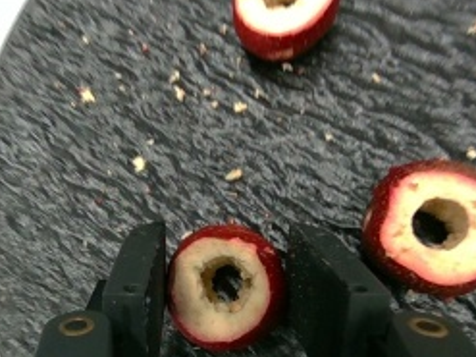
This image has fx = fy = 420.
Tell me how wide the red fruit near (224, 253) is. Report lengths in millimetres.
24 mm
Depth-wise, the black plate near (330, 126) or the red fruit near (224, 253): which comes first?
the red fruit
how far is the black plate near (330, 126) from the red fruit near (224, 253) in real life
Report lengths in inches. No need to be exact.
2 in
